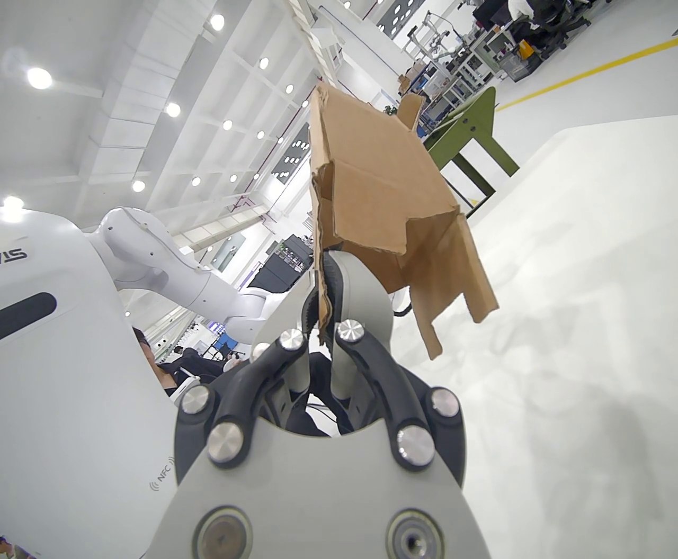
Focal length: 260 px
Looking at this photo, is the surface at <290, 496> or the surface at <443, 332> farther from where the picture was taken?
The surface at <443, 332>.
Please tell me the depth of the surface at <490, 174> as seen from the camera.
2019mm.
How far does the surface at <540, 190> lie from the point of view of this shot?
424mm.
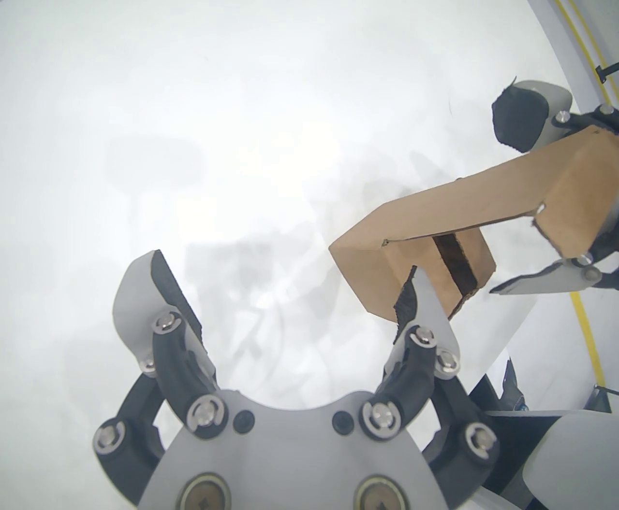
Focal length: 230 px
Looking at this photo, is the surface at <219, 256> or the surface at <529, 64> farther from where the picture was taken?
The surface at <529, 64>.
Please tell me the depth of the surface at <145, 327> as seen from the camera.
76mm.
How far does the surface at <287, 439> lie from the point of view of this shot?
54mm.
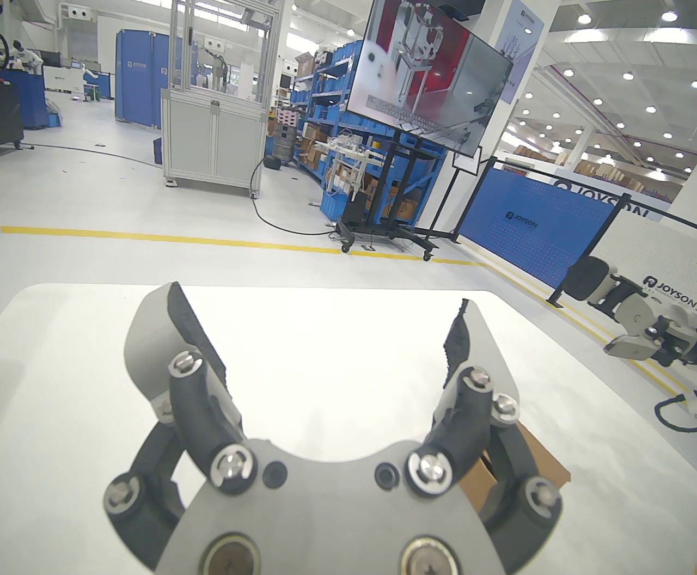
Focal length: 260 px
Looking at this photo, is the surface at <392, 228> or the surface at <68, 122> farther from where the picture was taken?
The surface at <68, 122>.
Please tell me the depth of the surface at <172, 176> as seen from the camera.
2647mm.
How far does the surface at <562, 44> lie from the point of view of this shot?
3304mm.
